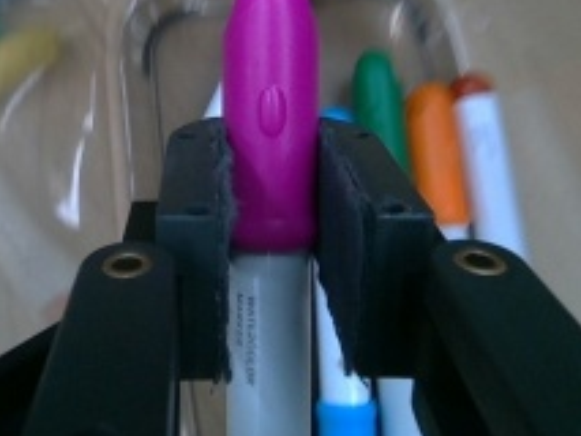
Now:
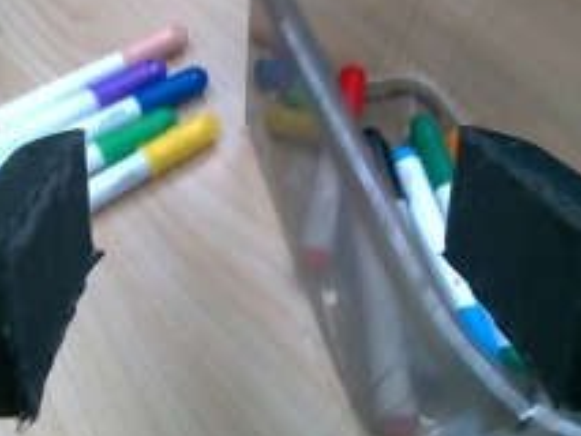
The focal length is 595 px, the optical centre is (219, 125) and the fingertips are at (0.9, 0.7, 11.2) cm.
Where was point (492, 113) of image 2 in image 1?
[520, 37]
